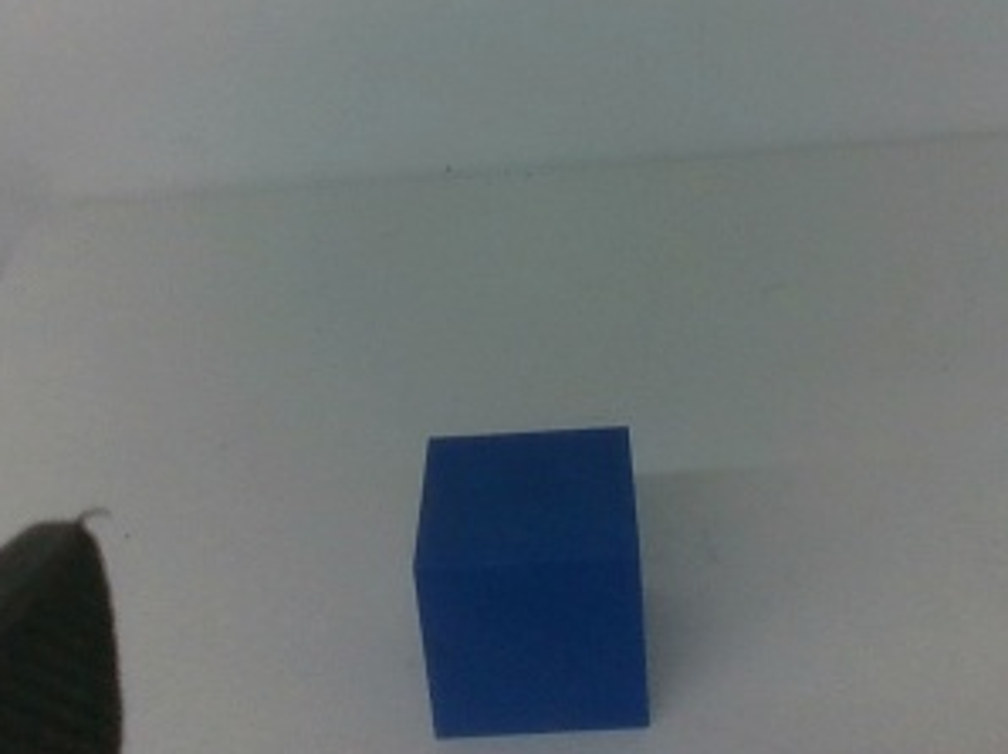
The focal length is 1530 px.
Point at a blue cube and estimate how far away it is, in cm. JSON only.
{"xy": [532, 532], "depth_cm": 34.4}
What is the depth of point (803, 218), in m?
0.580
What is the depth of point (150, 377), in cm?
51.5
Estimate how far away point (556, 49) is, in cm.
61.1
